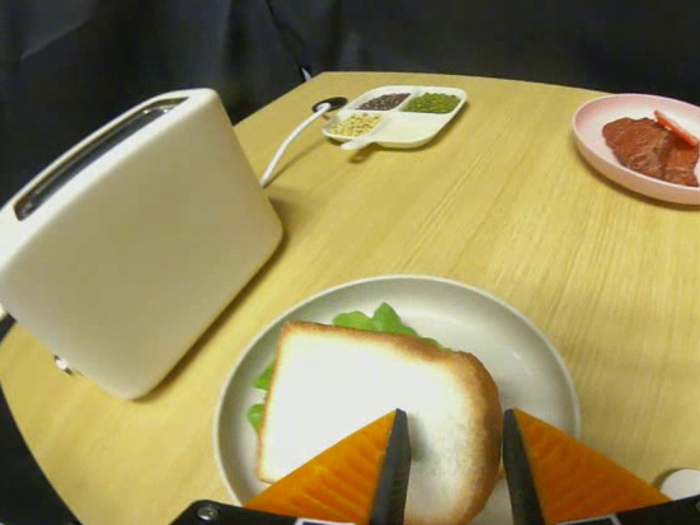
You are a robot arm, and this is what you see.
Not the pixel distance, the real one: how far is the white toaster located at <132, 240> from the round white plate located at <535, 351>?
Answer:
approximately 24.9 cm
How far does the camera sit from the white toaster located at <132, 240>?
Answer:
approximately 23.9 cm
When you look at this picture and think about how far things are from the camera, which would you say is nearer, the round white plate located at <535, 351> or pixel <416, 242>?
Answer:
the round white plate located at <535, 351>
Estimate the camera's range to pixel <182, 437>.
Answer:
approximately 25.2 cm
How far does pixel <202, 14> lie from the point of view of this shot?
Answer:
approximately 80.7 cm
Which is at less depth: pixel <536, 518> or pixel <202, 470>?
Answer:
pixel <536, 518>
